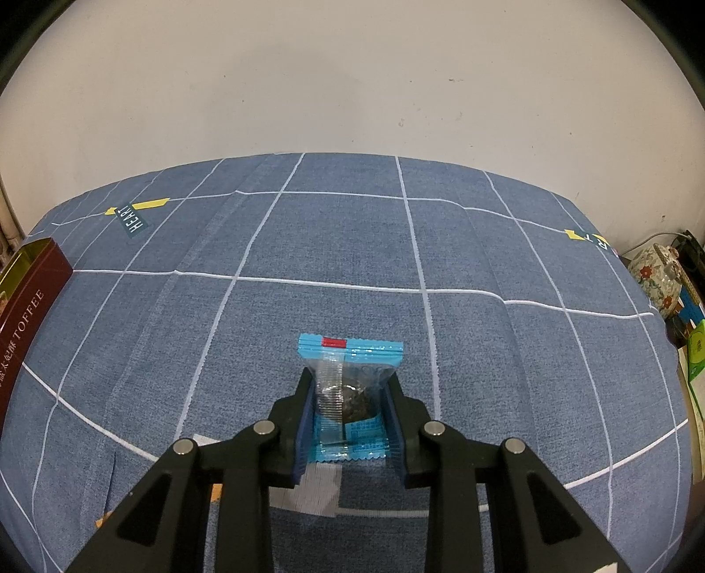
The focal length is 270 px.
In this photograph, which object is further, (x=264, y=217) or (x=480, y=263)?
(x=264, y=217)

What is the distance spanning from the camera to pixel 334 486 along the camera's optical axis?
0.315 ft

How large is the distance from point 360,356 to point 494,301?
112mm

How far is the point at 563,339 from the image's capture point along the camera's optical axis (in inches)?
5.69

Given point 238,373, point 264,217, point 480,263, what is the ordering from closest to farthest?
point 238,373
point 480,263
point 264,217

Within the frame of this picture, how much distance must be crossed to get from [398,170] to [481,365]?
254 mm

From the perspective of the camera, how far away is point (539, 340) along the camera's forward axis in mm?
144

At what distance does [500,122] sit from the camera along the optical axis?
10.28 inches

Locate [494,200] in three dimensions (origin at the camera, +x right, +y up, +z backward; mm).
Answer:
(169, 119, -263)

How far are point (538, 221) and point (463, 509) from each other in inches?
12.32

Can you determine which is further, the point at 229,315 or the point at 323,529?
the point at 229,315

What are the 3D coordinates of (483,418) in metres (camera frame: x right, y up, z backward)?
(0.068, -0.057, -0.115)

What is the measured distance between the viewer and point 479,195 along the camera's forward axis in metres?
0.27

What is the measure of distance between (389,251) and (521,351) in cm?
11.4

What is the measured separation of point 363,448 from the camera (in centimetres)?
10.0

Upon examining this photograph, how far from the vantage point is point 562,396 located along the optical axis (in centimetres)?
11.8

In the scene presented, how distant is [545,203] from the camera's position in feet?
0.92

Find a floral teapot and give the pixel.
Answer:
[655,275]

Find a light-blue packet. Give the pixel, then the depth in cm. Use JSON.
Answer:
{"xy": [350, 353], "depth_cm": 10.8}
